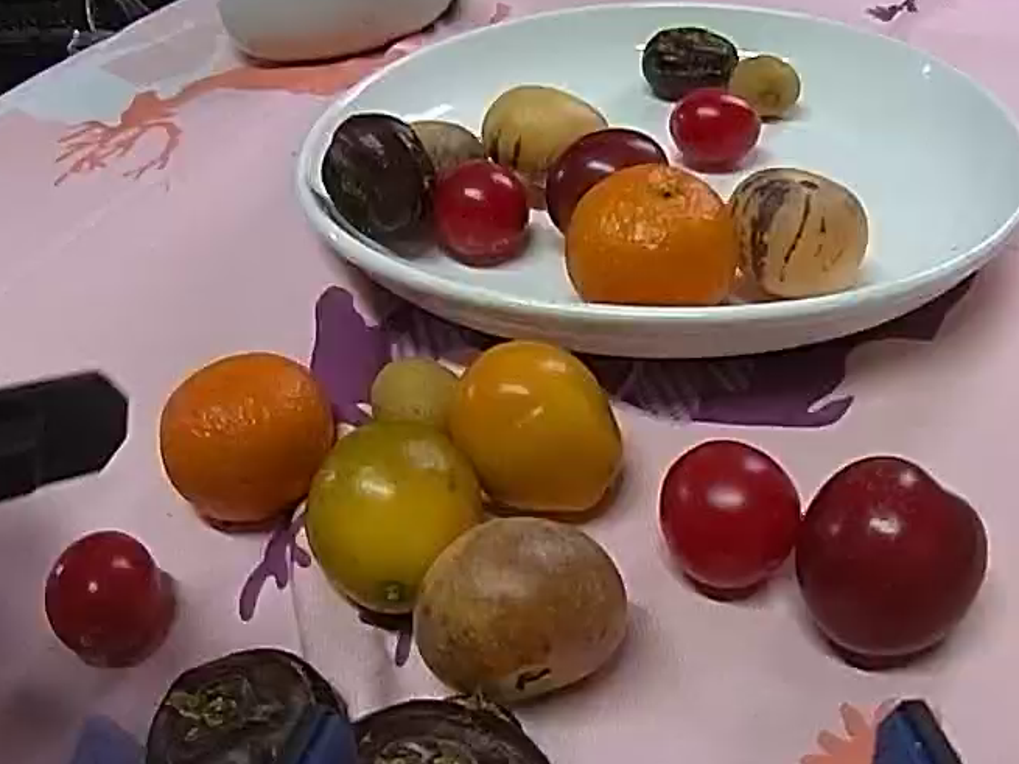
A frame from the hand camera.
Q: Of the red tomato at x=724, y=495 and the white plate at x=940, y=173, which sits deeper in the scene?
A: the white plate
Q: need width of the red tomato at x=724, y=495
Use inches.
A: 1.2 in
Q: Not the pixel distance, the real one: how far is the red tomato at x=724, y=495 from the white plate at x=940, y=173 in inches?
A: 7.7 in
